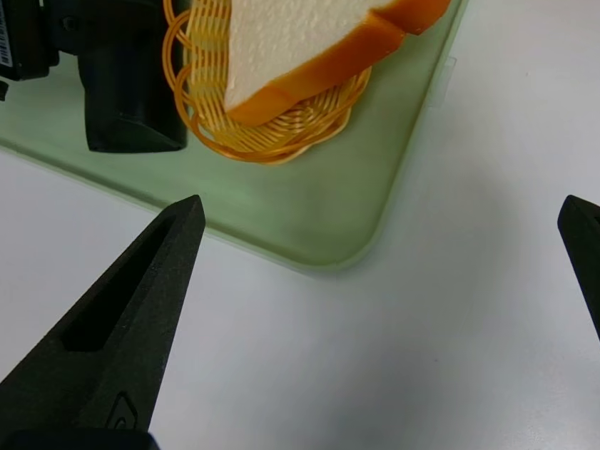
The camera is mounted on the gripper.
The photo places the spot at pixel (96,418) at a depth of 6.8 centimetres.
Measured in 3D, the distance from the spot at pixel (210,158) to the spot at pixel (374,202) is 10.8 centimetres.
The distance between the camera and the spot at pixel (210,158) comes out to 29.2 centimetres.
The camera sees the spot at pixel (374,202) at a depth of 25.2 centimetres.
